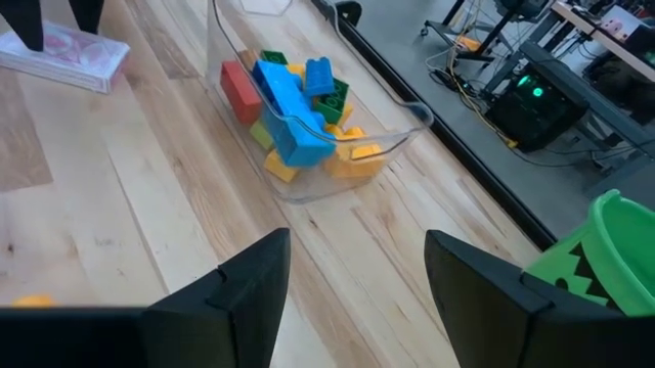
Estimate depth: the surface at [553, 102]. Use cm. 246.6 cm
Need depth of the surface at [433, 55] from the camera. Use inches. 123.6 in
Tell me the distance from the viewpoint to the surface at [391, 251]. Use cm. 36.1 cm
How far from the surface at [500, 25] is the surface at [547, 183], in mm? 1585 mm
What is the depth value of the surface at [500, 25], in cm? 308.1 cm
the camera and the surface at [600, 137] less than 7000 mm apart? yes
